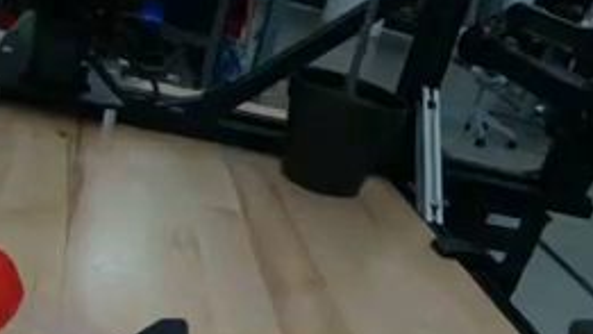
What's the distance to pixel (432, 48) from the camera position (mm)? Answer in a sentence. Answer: It's about 779 millimetres away.
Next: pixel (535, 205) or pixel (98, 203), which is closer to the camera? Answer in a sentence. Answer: It looks like pixel (98, 203) is nearer.
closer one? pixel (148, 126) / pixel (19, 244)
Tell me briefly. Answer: Closer: pixel (19, 244)
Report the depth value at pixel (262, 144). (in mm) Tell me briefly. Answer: 796 millimetres from the camera.
